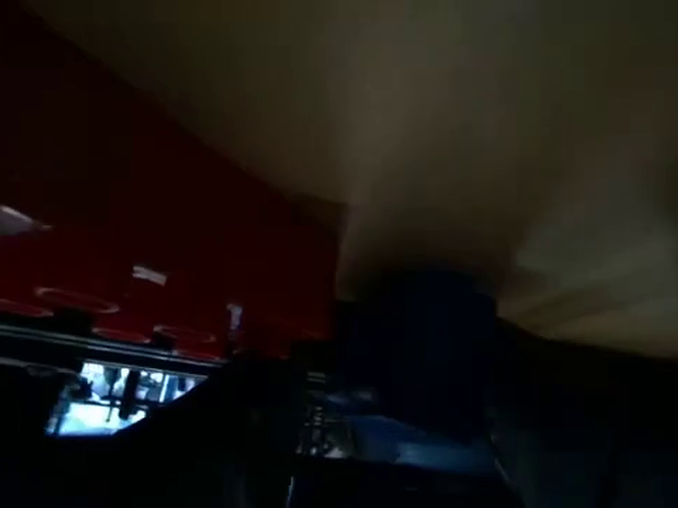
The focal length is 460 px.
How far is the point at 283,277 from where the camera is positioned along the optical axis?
67 mm

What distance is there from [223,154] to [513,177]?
1.44 inches

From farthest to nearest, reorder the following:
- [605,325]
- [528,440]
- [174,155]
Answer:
[605,325] > [528,440] > [174,155]

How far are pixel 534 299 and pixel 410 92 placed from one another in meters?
0.07

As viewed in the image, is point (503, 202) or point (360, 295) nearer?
point (503, 202)

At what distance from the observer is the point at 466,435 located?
0.09 m

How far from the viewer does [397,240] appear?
77 millimetres

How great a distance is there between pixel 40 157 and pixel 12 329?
3.20 inches

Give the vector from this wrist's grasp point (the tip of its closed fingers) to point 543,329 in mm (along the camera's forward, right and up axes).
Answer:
(9, 38, 0)

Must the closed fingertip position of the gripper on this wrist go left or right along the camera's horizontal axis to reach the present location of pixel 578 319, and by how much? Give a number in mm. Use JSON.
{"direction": "right", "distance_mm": 41}

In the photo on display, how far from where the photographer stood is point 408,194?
0.204 feet

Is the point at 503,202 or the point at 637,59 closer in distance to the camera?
the point at 637,59

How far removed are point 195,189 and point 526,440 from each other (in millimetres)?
73

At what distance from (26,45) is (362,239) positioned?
5.1 centimetres

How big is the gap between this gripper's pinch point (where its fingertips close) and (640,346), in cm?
7.0

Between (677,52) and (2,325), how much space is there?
0.418 feet

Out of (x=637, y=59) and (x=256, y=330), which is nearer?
(x=637, y=59)

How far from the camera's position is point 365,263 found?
0.293ft

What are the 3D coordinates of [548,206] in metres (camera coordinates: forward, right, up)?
(0.060, 0.028, 0.006)

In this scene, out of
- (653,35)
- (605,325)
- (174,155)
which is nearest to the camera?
(653,35)

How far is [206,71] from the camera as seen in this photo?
46mm

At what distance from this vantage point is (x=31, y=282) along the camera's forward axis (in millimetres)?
44

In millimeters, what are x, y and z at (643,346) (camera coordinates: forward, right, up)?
(122, 85, -26)

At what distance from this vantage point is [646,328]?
10.6 centimetres

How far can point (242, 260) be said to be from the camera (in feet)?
0.20

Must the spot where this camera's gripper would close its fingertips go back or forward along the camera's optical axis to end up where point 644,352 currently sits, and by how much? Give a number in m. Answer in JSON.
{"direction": "forward", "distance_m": 0.019}

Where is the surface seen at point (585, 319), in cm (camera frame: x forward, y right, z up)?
(10.5, 5.8, -1.5)
